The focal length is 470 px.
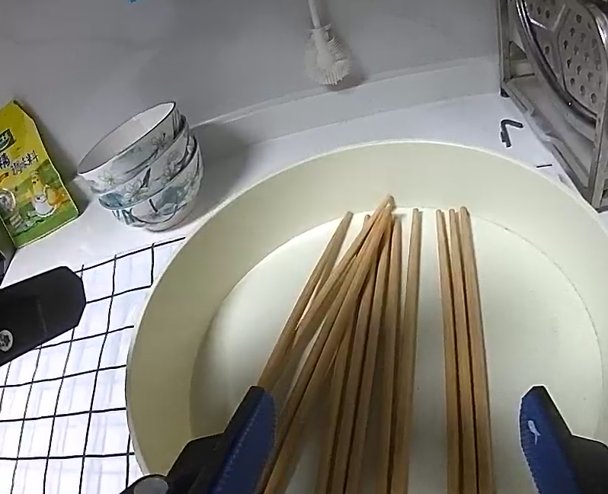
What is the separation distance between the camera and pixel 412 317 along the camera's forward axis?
289 millimetres

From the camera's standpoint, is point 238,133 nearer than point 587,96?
No

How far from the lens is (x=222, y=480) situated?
0.08 m

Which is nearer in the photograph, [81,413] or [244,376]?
[244,376]

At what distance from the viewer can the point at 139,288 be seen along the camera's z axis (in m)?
0.42

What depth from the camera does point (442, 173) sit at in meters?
0.33

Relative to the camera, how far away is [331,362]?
28.6 cm

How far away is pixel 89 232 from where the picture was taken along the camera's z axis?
0.54 metres

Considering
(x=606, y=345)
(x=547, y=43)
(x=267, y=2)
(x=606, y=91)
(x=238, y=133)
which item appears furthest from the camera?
(x=238, y=133)

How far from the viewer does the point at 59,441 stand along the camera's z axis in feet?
1.11

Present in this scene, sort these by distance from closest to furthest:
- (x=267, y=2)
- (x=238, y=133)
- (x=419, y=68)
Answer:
1. (x=267, y=2)
2. (x=419, y=68)
3. (x=238, y=133)

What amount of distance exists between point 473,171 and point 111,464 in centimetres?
34.5

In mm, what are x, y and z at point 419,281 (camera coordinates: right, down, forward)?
(78, 23, 309)

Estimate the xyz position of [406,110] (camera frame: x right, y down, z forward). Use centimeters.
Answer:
(11.2, -15.7, 51.0)

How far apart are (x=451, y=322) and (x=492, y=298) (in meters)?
0.03

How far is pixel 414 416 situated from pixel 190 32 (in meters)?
0.43

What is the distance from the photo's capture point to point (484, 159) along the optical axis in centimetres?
29.9

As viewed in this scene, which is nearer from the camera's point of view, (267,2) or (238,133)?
(267,2)

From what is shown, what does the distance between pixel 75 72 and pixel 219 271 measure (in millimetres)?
336

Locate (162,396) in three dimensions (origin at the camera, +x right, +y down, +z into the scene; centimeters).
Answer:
(-9.1, 9.0, 27.4)

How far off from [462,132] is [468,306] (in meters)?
0.25

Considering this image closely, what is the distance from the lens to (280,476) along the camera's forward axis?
242mm

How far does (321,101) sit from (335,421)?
36.6 cm
